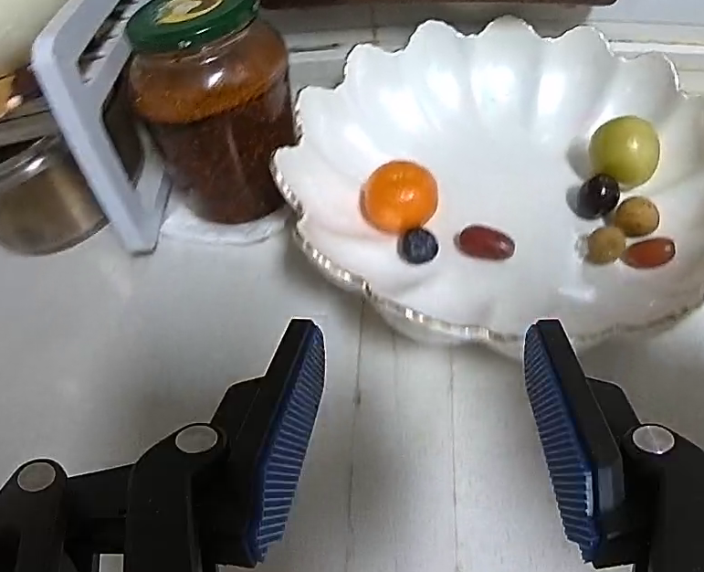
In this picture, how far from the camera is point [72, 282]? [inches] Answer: around 14.5 inches
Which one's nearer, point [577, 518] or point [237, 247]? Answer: point [577, 518]
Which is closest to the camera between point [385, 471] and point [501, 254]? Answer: point [385, 471]
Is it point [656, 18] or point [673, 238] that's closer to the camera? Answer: point [673, 238]
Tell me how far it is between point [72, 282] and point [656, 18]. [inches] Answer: around 19.5 inches
